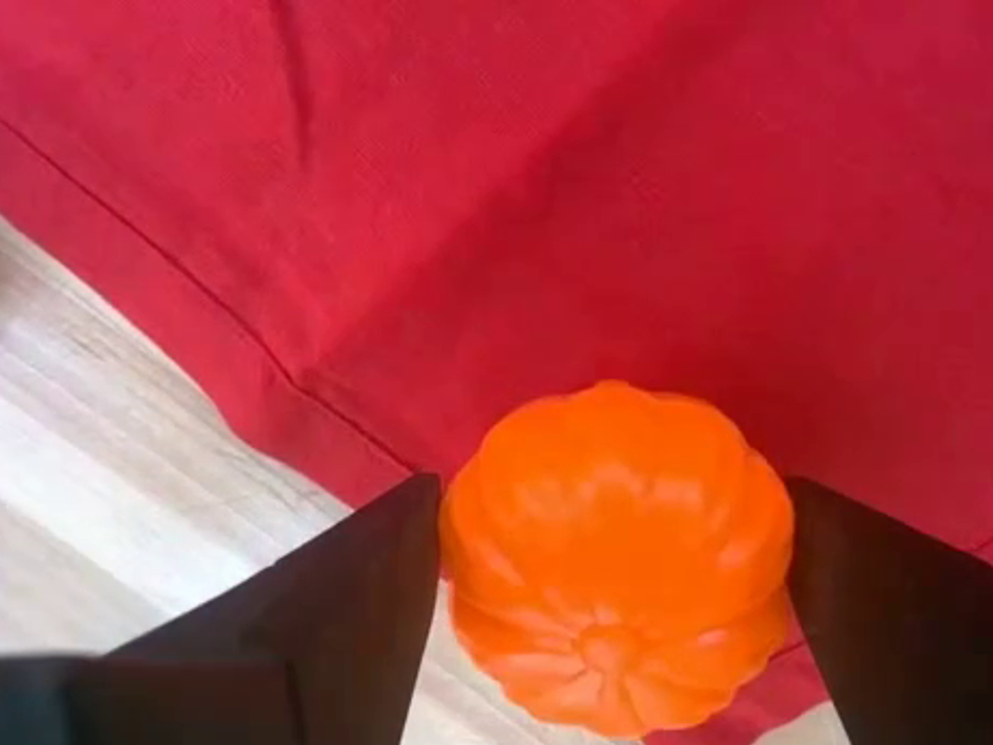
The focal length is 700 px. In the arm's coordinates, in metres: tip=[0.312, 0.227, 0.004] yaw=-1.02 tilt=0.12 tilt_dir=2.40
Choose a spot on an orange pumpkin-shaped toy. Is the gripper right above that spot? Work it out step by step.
Orange pumpkin-shaped toy: at (617, 547)
Where the gripper would land: (626, 502)
Offset right in the image ~ -0.001 m
Offset up in the image ~ 0.006 m (as if seen from straight overhead; perspective puts the point's pixel below the landing spot)
Image right, in the arm's axes = (cos(yaw), sin(yaw)) = (cos(-1.02), sin(-1.02)) = (0.523, -0.852)
Image up, in the arm's axes = (-sin(yaw), cos(yaw)) = (0.852, 0.523)
Move = offset right * image right + offset up * image up = -0.001 * (0.523, -0.852) + 0.006 * (0.852, 0.523) = (0.005, 0.004) m
Goal = tip + move = (0.312, 0.227) + (0.005, 0.004) = (0.317, 0.231) m
Distance to move = sqrt(0.005**2 + 0.004**2) = 0.006 m
Lined up (within 0.02 m)? 0.006 < 0.02, so yes
